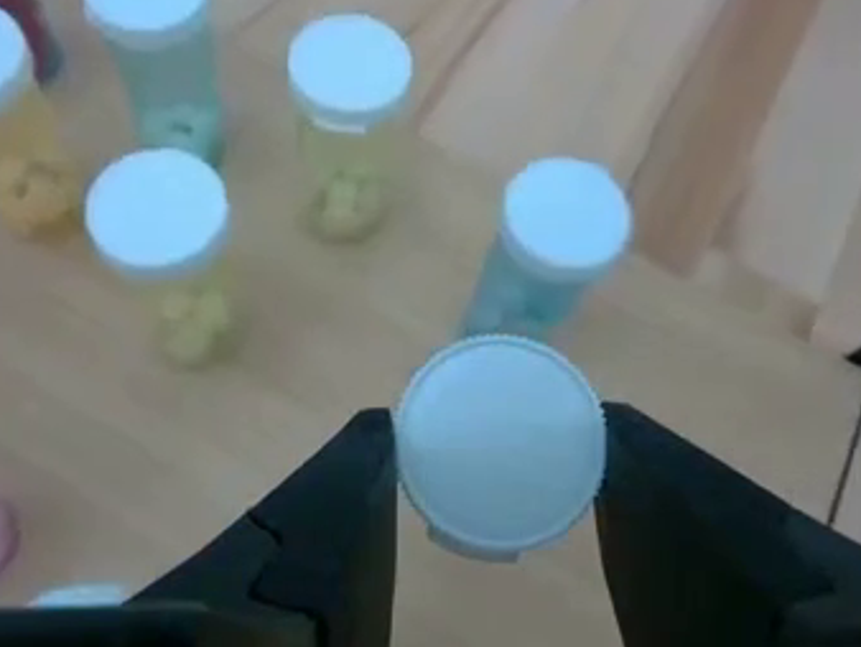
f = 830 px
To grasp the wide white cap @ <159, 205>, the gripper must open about 2.7 centimeters.
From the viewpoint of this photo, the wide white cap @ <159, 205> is 15.8 centimeters away.
